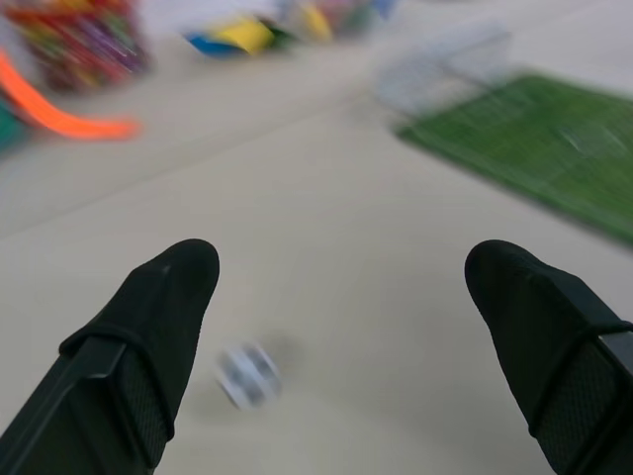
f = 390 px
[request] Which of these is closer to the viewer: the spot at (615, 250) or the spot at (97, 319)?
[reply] spot at (97, 319)
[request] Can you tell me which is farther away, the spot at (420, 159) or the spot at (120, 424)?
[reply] spot at (420, 159)
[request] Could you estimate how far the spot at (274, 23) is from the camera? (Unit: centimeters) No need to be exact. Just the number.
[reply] 47
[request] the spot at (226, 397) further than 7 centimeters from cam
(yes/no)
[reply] yes
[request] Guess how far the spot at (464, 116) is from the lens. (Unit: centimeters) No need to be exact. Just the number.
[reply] 33
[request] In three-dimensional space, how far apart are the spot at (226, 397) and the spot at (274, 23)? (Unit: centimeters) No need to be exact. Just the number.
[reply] 45
